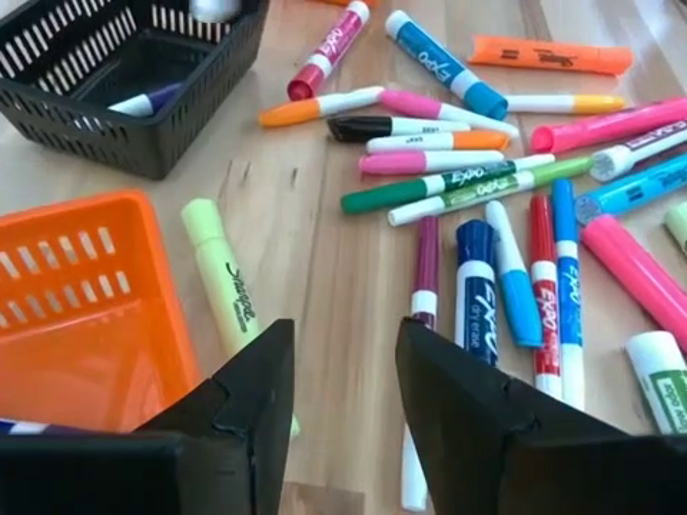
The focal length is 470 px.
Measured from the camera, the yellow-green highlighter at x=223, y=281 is 19.4cm away.
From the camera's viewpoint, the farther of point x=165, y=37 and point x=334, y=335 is point x=165, y=37.
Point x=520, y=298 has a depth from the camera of 21.6cm.
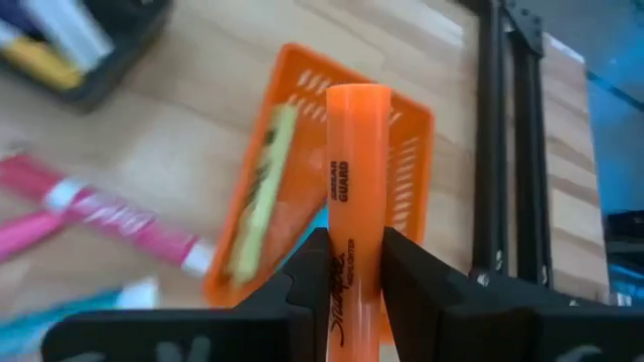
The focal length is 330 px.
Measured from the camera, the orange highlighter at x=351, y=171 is 8.6cm away.
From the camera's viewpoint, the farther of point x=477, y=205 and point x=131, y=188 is point x=477, y=205.
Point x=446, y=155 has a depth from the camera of 30.3cm.
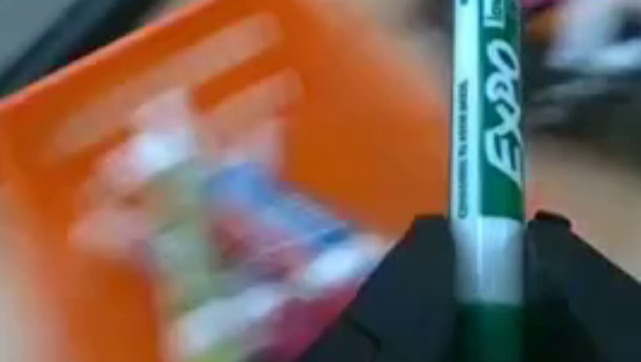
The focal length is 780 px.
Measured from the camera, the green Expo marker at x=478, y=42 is 10.7cm away.
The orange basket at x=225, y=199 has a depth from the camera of 24.8cm.
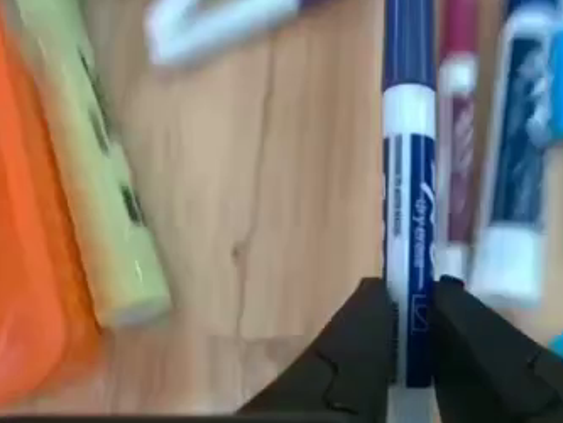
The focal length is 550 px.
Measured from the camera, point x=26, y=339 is 15.4cm away.
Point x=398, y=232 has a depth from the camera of 10.0cm.
